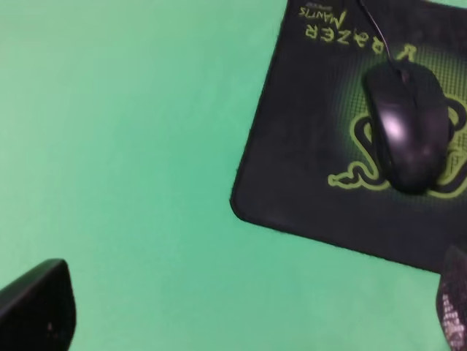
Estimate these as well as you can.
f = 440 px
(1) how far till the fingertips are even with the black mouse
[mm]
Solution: 236
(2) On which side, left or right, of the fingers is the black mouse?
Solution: right
